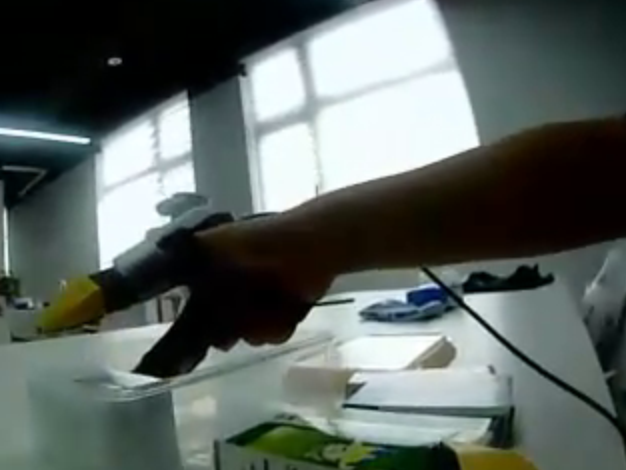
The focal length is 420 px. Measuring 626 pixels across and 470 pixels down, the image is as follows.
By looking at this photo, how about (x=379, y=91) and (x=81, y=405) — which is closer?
(x=81, y=405)

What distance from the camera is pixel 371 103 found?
8.275 ft

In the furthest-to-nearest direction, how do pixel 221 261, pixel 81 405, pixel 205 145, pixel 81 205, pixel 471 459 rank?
pixel 81 205 > pixel 205 145 > pixel 221 261 > pixel 81 405 > pixel 471 459

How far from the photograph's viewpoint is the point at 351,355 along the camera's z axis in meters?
0.565

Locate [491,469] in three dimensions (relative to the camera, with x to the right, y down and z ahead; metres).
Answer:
(0.045, 0.052, 0.082)

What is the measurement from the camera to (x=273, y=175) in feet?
9.601

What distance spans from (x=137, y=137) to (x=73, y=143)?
1127 millimetres

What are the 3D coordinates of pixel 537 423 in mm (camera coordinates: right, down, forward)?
(183, 138, 273)

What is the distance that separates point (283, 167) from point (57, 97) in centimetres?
249.1

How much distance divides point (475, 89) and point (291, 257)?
7.394 ft

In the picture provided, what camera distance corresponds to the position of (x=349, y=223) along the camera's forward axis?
0.968ft

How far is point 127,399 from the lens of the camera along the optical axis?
8.28 inches

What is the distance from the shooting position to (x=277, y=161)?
290.3 cm

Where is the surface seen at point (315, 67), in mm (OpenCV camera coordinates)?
(55, -1135, 2730)

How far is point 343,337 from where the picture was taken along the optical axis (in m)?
0.805

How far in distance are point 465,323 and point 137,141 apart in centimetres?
379.3

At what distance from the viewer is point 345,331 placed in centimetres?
87.2

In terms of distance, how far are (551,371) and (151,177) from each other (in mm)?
3806

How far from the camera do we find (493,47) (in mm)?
2089

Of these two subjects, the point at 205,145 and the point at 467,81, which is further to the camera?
the point at 205,145

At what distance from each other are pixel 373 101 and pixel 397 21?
0.562m

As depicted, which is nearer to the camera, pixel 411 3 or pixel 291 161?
pixel 411 3

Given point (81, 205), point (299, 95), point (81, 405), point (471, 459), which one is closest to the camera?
point (471, 459)
